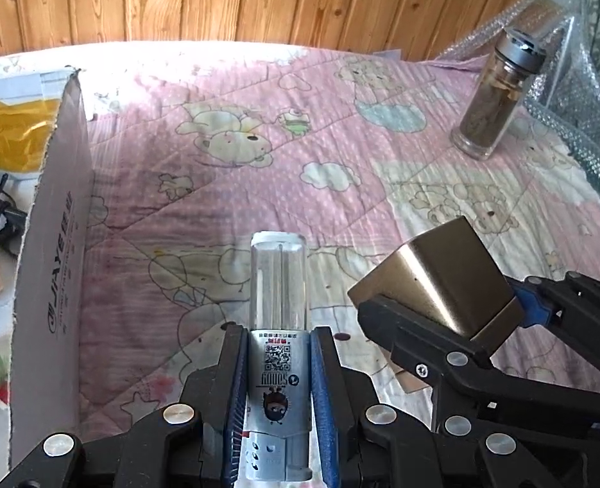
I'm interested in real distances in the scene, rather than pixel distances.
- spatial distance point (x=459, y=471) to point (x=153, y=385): 0.228 m
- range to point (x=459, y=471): 0.065 m
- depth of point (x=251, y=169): 0.395 m
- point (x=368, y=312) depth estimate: 0.146 m
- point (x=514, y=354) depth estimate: 0.320 m
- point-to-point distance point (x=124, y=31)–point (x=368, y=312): 0.597 m
